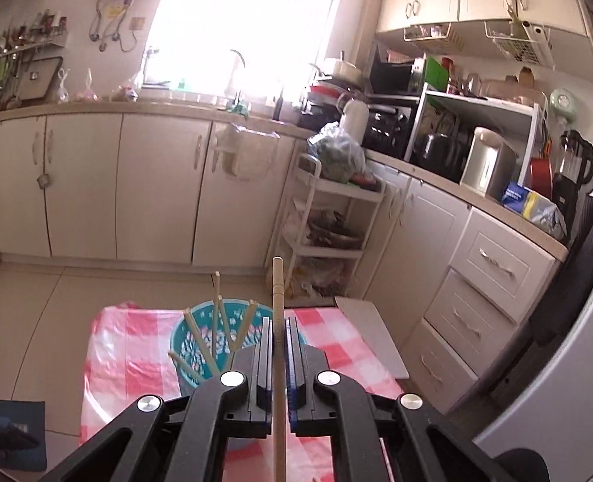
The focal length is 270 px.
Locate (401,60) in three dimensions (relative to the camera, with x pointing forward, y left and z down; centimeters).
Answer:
(131.5, -67.8, -113.2)

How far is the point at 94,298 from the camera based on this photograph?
87.6cm

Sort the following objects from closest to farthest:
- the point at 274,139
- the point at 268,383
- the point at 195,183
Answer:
1. the point at 268,383
2. the point at 274,139
3. the point at 195,183

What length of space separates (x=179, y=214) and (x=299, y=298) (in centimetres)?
64.7

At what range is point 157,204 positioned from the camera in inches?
40.16

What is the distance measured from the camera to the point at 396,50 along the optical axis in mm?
1402

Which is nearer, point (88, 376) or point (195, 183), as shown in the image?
point (88, 376)

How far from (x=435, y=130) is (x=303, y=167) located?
0.812m

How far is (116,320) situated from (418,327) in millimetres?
969

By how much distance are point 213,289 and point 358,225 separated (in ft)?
2.487

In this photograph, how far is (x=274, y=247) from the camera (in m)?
1.277

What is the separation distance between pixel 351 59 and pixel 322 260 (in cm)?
135.4

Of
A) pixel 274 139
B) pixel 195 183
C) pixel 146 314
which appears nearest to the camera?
pixel 146 314

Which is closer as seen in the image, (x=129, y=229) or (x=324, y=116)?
(x=129, y=229)

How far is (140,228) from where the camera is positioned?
1.034 metres

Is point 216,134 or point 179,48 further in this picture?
point 179,48

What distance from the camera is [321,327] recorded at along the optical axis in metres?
0.522

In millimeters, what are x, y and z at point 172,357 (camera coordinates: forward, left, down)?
(189, 101, 95)

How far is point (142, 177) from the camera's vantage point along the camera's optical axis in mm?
943

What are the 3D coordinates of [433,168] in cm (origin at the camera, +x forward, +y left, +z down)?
(112.5, -65.2, -34.7)

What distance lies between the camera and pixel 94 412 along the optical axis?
8.32 inches

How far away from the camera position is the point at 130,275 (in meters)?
1.084

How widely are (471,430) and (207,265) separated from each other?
1483 millimetres
